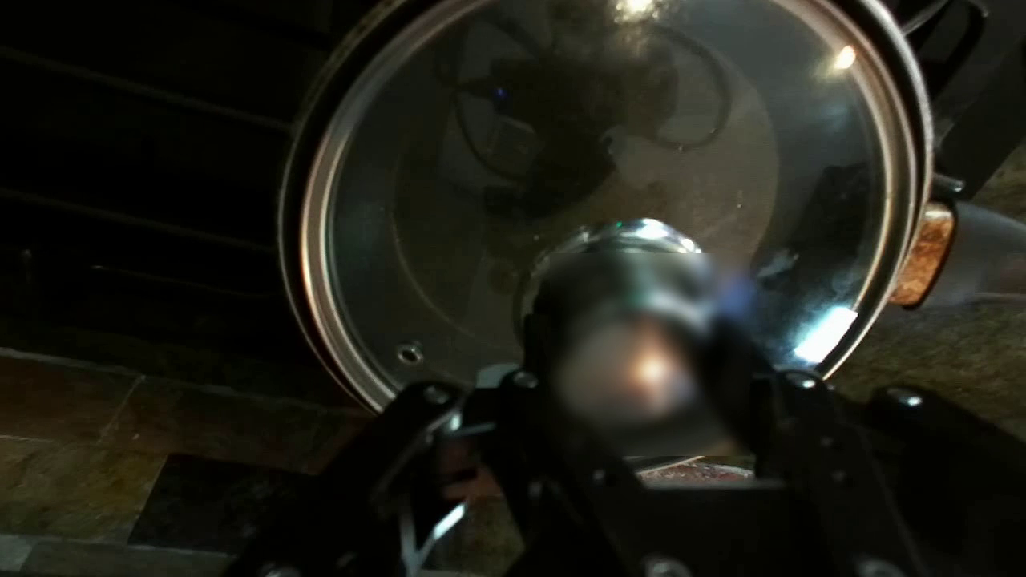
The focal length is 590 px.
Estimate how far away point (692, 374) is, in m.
0.155
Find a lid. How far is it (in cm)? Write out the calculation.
Location: (547, 117)
Edges: (304, 211), (913, 164)
Apparent span = sqrt((913 - 304)**2 + (211 - 164)**2) = 611 px
Actual span ~ 17.4 cm
Distance = focal length * actual span / apparent span = 590 * 17.4 / 611 = 16.8 cm
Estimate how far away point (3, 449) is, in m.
0.274
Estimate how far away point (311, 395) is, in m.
0.348
